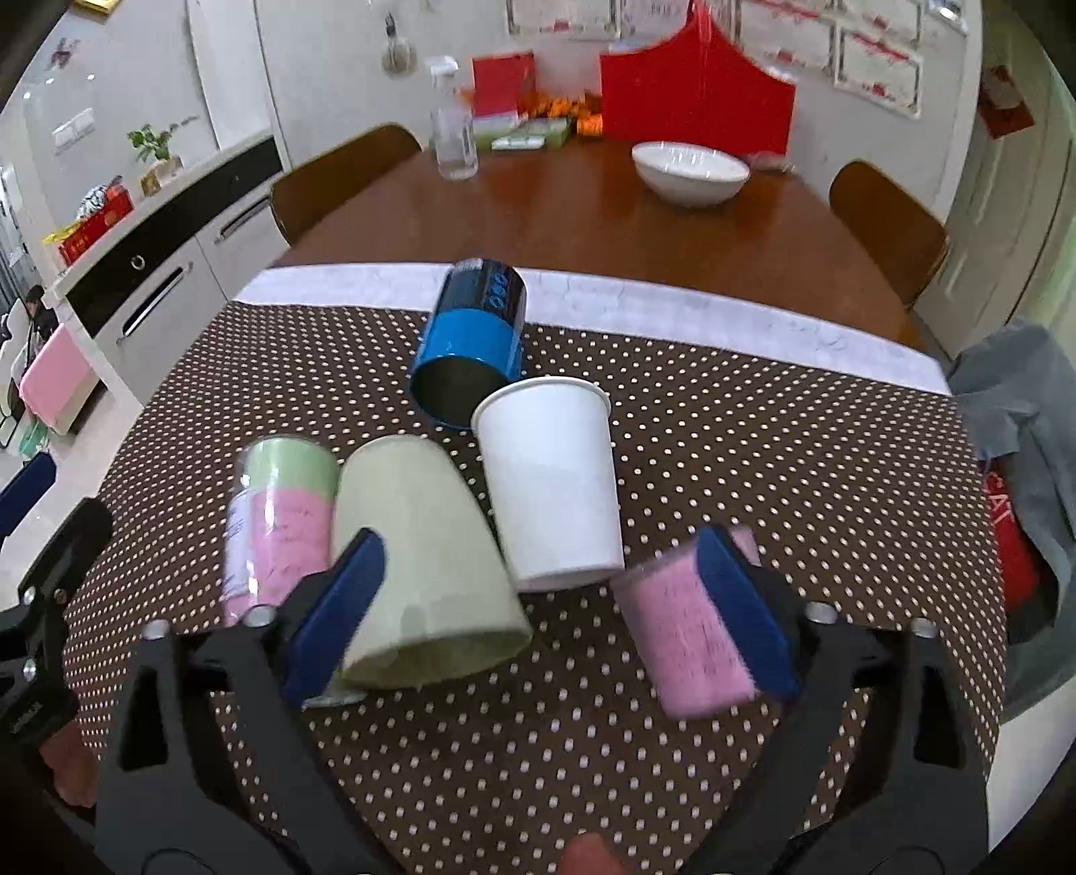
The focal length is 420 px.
If a person has spotted the pink cup at <680, 640>, is looking rightward in the picture the right advice for finding the green-pink cup at <283, 519>?
no
Suppose the pink cup at <680, 640> is moved to where the spray bottle at <454, 132> now sits. Which way does it go in the image, right or left?
left
For a person facing the camera, which one is on their right, the white cup at <552, 485> or the green-pink cup at <283, 519>?
the green-pink cup
Adding atmospheric haze in post, where far objects fade toward gray, which of the pink cup at <680, 640> or the blue cup at <471, 340> would keep more of its original color?
the pink cup
